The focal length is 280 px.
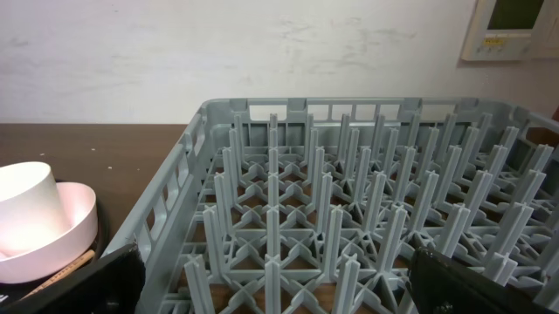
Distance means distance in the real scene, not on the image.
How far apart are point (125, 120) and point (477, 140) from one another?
69.6cm

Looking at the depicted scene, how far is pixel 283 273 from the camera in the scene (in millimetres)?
271

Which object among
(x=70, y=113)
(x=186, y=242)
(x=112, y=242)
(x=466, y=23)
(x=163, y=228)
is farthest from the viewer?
(x=70, y=113)

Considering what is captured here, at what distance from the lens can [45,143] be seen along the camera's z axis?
0.559 metres

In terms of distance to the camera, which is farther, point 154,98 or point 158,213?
point 154,98

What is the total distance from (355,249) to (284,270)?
0.080m

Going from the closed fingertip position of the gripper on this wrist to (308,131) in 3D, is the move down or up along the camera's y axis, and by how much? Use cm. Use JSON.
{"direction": "up", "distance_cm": 7.6}

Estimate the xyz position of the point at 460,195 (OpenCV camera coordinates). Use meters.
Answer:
(0.246, 0.053, 0.377)

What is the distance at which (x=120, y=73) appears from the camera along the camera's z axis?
0.585 metres

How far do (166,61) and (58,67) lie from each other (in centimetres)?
22.9

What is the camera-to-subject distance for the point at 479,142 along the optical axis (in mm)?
464

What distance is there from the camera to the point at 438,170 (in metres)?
0.426

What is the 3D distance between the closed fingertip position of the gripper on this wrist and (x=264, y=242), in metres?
0.223

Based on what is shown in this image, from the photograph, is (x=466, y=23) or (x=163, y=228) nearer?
(x=163, y=228)

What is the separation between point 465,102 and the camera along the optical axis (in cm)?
47.1

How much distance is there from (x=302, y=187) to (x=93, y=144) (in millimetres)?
434

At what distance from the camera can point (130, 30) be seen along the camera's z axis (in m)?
0.545

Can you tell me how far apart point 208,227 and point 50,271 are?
0.172 m

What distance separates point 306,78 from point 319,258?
39.8 cm

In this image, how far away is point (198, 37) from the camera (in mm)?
550

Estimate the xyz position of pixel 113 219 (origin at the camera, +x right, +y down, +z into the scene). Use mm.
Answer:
(-212, 82, 365)

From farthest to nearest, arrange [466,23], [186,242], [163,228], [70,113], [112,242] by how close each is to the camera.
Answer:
[70,113]
[466,23]
[186,242]
[163,228]
[112,242]

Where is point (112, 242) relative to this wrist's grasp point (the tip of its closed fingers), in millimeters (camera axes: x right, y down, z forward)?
(-115, 25, 102)

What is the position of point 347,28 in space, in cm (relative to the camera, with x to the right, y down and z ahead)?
(13.3, -24.3, 53.5)

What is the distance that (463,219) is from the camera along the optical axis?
23.8 centimetres

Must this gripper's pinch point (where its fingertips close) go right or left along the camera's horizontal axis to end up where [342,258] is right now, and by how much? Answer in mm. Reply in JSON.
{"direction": "right", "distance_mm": 45}

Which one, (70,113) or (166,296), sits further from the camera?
(70,113)
